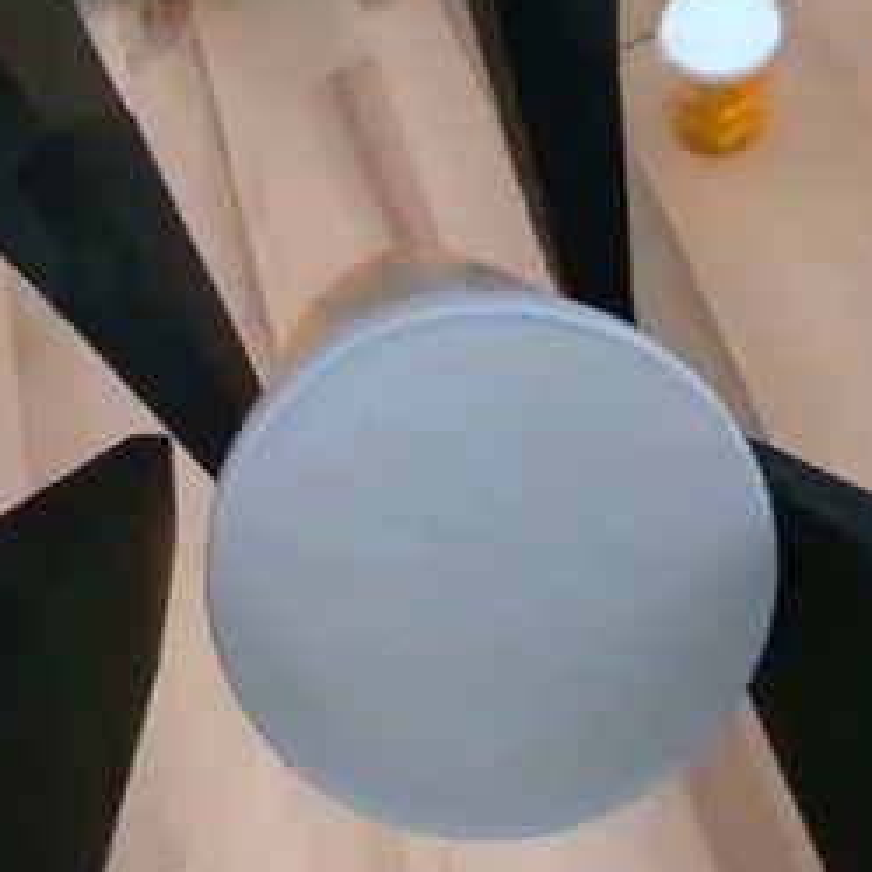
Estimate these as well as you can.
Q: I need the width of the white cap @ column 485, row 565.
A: Side to side, the width of the white cap @ column 485, row 565 is about 46 mm.
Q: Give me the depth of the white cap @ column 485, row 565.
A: The white cap @ column 485, row 565 has a depth from the camera of 91 mm.
